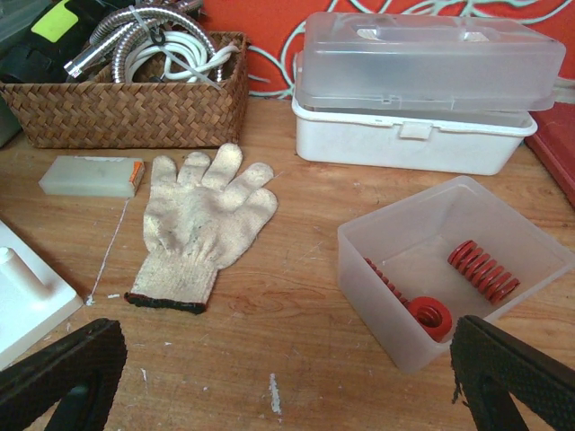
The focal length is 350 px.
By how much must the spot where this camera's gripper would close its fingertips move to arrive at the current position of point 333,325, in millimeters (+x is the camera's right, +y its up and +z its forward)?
(39, -58, 190)

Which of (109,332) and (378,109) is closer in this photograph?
(109,332)

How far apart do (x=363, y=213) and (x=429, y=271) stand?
91mm

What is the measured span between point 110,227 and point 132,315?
0.350ft

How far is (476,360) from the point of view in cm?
8.3

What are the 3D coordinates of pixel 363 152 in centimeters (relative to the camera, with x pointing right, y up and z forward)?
(9.3, 7.2, 41.0)

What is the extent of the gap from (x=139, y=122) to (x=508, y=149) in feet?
1.375

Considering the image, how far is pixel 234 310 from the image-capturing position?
29.1cm

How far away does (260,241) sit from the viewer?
1.125ft

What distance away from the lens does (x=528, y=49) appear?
326 millimetres

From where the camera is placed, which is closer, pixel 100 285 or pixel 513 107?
pixel 100 285

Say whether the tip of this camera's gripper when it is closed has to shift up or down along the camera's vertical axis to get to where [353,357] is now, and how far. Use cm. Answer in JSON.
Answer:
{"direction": "down", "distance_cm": 7.8}

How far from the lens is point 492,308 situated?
298 mm

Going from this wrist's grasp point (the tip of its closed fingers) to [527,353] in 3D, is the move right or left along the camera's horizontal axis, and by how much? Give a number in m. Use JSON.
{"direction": "right", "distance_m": 0.048}

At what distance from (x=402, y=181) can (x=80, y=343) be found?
0.390 m

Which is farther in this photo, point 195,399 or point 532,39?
point 532,39

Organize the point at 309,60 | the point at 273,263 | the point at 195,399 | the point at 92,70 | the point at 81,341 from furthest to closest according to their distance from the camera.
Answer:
the point at 92,70
the point at 309,60
the point at 273,263
the point at 195,399
the point at 81,341

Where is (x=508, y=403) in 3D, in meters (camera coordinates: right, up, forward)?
(0.052, -0.044, 0.079)

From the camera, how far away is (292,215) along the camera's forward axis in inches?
14.52

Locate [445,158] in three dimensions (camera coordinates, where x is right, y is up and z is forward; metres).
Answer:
(0.188, 0.065, 0.407)

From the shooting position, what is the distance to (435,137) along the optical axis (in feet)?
1.262

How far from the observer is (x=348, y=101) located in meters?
0.363

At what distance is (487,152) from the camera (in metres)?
0.393

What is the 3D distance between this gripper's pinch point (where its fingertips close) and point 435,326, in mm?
183

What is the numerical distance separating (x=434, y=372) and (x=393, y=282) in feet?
0.262

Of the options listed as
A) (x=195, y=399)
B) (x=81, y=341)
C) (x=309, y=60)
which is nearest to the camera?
(x=81, y=341)

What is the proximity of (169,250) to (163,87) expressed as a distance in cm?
18.0
